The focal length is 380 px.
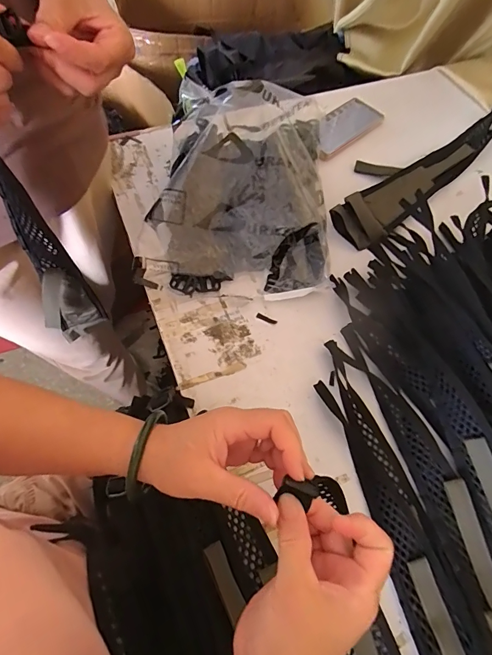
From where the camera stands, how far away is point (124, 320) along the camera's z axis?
1302 millimetres

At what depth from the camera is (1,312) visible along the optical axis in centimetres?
55.8

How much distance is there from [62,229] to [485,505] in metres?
0.606

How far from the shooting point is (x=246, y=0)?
53.69 inches

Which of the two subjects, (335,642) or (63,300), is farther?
(63,300)

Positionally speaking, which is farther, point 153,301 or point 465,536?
point 153,301

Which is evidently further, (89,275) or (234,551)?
(89,275)

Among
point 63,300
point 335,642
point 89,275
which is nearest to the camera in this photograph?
point 335,642

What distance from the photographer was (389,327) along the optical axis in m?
0.498

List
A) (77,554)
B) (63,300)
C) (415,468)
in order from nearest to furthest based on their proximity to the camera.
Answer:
(77,554), (415,468), (63,300)

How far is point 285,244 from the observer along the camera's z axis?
51.2cm

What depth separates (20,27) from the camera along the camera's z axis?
276mm

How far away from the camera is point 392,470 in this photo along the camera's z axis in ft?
1.395

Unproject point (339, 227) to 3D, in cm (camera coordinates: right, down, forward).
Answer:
(14.0, -15.0, 56.3)

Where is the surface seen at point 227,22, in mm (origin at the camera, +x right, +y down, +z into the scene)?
(-70, -1160, 1427)

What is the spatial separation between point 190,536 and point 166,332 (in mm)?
238

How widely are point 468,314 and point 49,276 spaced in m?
0.527

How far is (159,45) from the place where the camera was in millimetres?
1027

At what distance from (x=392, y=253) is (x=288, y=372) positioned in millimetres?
220

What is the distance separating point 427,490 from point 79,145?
56.8 cm

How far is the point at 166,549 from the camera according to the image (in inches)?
14.37

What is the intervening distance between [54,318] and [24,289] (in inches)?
3.68

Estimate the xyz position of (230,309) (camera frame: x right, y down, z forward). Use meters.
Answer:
(-0.020, -0.025, 0.509)
